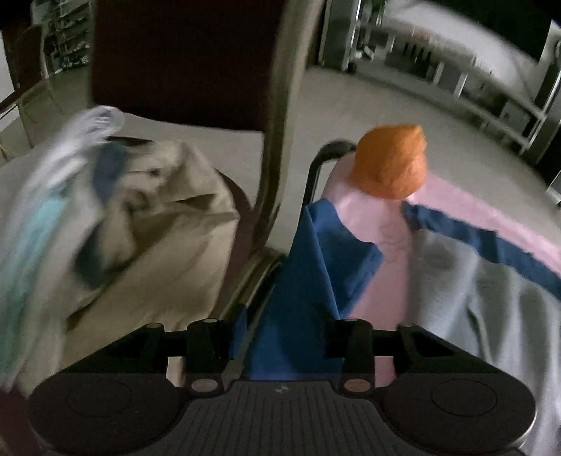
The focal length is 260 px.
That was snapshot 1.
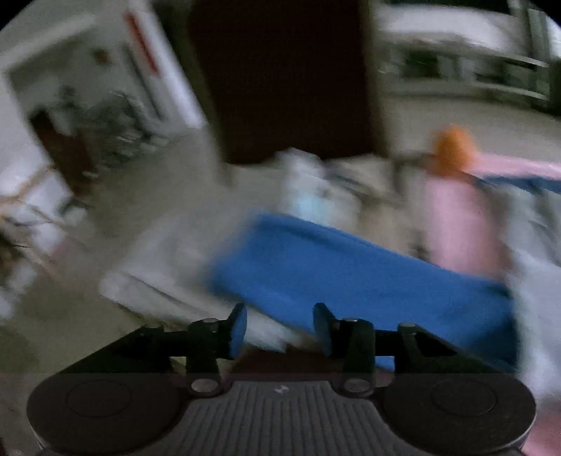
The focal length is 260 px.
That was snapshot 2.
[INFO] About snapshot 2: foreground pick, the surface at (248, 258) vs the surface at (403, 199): The surface at (248, 258).
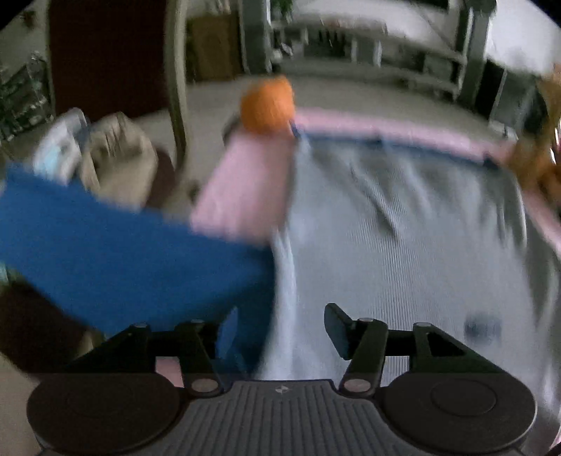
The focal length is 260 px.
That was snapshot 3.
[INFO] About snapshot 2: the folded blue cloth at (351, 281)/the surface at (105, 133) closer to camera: The folded blue cloth at (351, 281).
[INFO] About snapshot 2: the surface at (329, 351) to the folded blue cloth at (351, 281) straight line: 5.1 in.
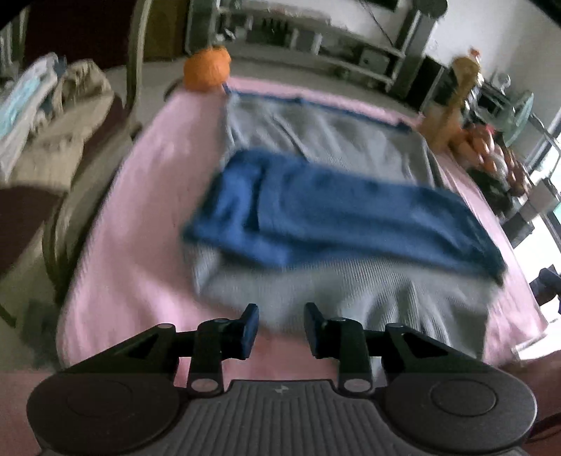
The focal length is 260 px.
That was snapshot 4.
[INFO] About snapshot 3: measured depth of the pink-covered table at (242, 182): 13.6 in.
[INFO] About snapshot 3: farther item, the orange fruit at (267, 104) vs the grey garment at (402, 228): The orange fruit.
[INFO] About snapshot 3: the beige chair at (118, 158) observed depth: 11.3 in.
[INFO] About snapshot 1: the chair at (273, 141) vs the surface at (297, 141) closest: The chair at (273, 141).
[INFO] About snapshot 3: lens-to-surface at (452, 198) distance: 12.4 in.
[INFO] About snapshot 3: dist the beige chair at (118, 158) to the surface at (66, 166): 3.4 in.
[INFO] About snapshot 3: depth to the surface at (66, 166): 8.2 in.
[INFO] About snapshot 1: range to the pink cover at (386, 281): 10.0 in.
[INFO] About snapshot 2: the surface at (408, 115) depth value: 61.1 in.
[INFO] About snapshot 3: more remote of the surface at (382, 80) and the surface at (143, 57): The surface at (382, 80).
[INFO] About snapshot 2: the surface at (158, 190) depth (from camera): 79.1 in.
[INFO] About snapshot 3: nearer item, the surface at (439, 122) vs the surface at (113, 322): The surface at (113, 322).
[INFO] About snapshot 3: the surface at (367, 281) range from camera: 9.5 in.
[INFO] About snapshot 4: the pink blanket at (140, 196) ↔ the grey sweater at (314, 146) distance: 10.4 in.
